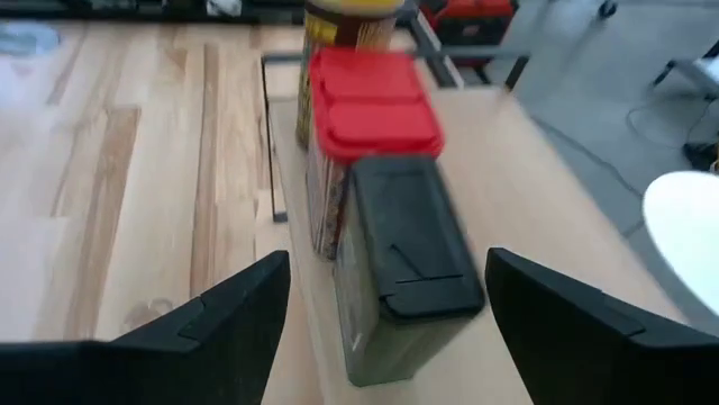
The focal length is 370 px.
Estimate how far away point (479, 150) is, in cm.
25.6
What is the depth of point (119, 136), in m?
0.413
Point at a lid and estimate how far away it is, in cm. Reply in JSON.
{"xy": [420, 258], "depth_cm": 10.2}
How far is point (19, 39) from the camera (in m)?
0.486
